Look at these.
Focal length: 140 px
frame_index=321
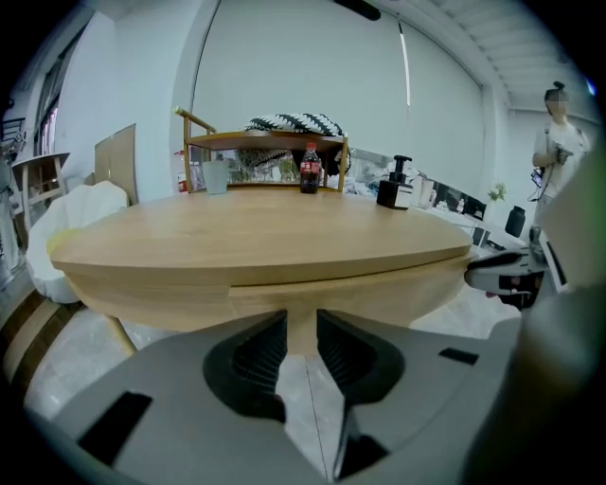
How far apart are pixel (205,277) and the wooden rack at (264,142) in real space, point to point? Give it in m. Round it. 0.66
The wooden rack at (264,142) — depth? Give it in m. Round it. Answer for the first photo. 0.55
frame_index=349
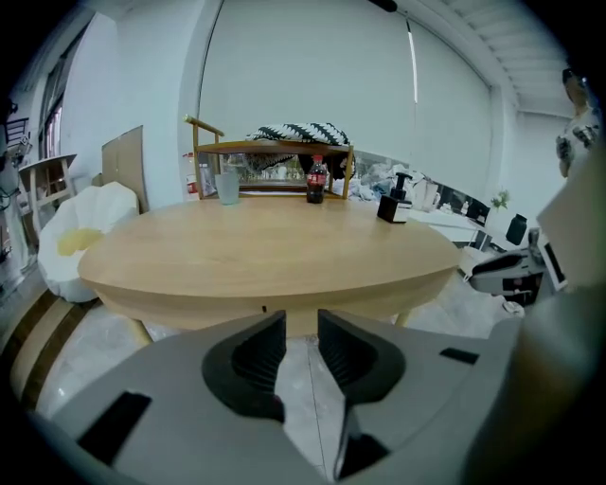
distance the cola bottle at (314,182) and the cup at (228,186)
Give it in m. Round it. 0.27
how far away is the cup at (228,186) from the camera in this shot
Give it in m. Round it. 0.40
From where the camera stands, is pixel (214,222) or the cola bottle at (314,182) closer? pixel (214,222)
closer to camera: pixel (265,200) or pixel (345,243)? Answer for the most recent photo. pixel (345,243)
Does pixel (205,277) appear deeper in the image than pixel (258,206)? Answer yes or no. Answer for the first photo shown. No.
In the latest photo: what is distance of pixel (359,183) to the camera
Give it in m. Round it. 1.11
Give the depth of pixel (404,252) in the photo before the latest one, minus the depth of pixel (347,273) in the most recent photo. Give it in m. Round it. -0.05
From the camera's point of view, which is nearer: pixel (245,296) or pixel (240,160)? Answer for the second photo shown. pixel (245,296)
